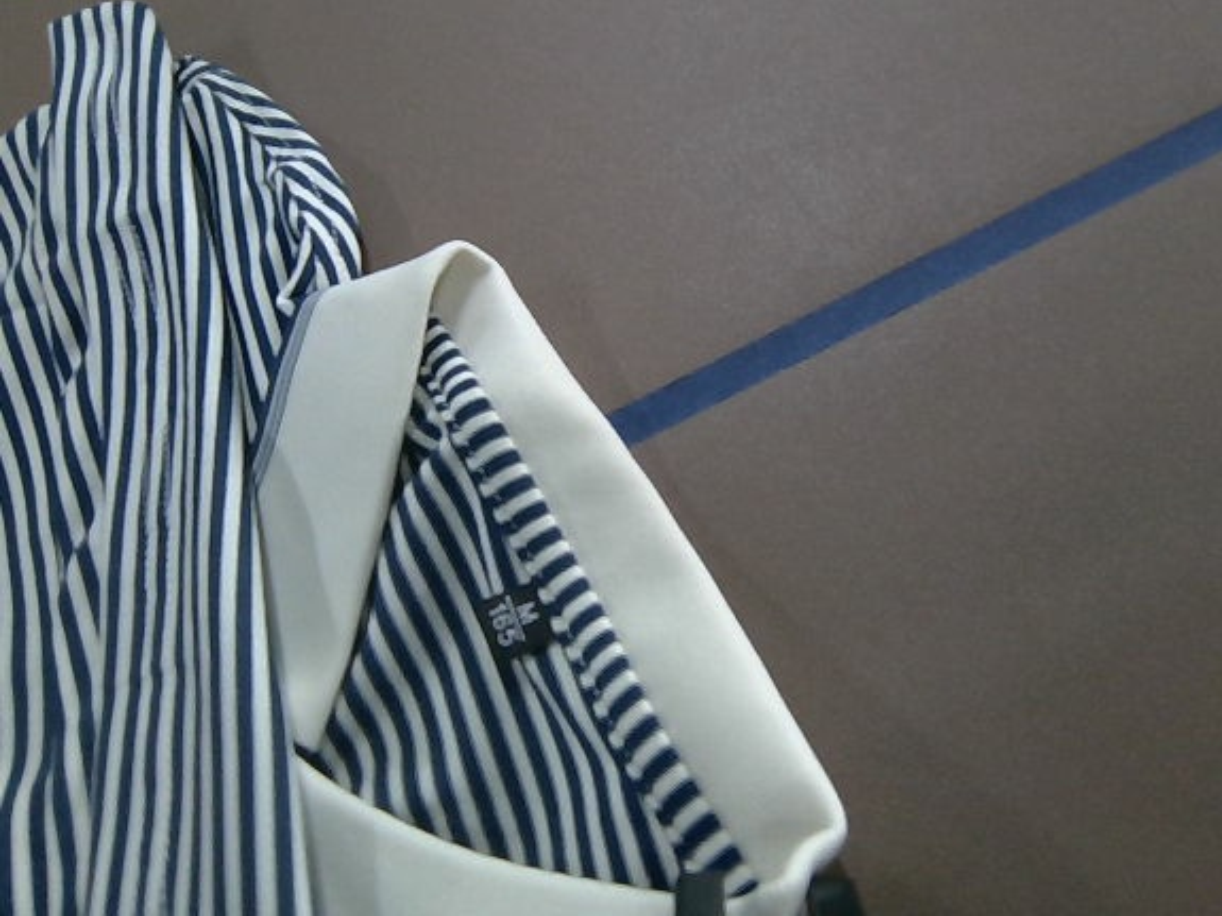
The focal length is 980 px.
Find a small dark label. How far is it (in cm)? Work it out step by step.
Location: (513, 617)
Endpoints: (505, 592), (525, 653)
Size in pixels = √((525 - 505)² + (653 - 592)²) = 64 px
Actual size ≈ 1.3 cm
Depth = focal length × actual size / size in pixels = 980 × 1.3 / 64 = 19.9 cm
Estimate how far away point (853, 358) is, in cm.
21.5
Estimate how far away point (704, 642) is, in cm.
18.4
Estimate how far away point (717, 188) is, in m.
0.24
